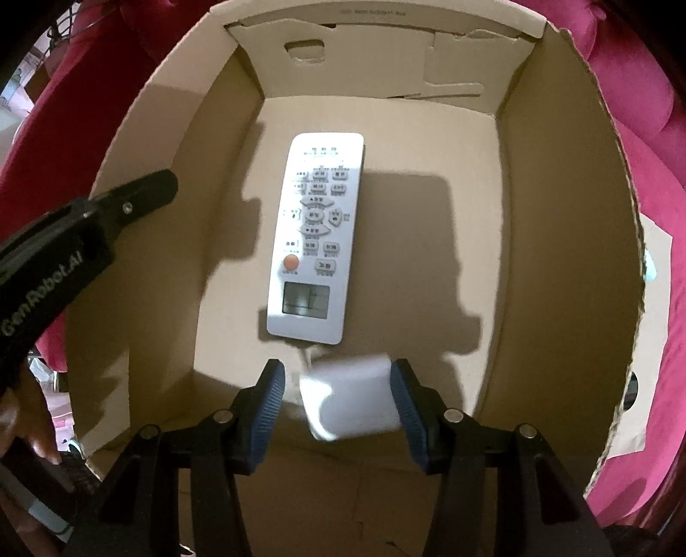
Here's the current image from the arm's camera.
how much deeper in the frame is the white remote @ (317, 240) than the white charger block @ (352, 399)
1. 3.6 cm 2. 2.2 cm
1
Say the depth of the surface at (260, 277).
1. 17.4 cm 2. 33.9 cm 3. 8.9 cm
1
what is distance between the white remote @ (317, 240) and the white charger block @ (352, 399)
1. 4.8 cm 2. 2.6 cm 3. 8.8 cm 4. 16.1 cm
3
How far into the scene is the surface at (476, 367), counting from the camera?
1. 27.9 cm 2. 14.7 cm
2
